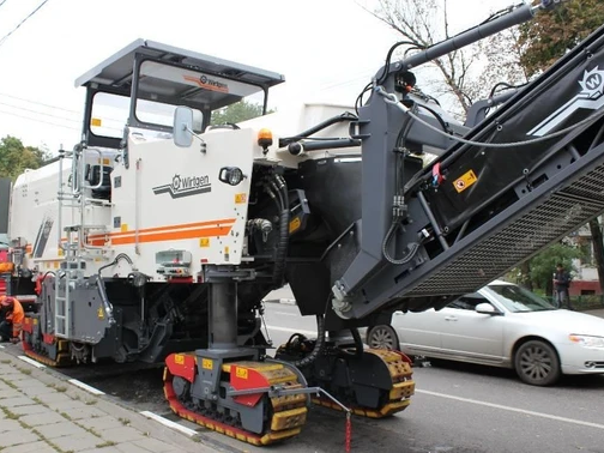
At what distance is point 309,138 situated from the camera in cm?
536

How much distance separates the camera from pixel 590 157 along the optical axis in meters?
3.65

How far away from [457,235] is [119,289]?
175 inches

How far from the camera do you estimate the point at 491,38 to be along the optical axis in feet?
61.4

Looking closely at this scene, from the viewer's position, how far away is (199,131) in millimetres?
6813

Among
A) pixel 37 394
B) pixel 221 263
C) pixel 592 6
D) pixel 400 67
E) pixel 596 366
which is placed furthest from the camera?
pixel 592 6

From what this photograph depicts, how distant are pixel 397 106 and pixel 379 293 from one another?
4.62 ft

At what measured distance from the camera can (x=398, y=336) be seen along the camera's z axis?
1033 cm

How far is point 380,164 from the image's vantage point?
448cm

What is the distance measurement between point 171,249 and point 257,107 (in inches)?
111

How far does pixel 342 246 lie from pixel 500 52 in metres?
15.8

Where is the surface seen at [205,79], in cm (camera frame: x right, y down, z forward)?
(-118, -179, 750)

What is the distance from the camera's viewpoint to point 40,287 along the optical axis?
860 centimetres

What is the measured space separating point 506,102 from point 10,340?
33.9 ft

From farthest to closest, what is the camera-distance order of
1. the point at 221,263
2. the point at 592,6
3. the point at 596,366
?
the point at 592,6 > the point at 596,366 > the point at 221,263

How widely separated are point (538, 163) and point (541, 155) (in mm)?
54

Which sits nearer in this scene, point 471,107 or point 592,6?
point 471,107

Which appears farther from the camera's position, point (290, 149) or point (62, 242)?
point (62, 242)

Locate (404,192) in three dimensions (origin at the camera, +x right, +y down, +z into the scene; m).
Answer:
(0.74, -0.25, 4.49)

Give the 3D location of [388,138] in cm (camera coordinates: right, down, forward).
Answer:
(63, -63, 446)

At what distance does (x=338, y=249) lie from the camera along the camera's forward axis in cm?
526

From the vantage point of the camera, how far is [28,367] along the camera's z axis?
8.45 metres

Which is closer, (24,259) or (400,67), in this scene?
(400,67)
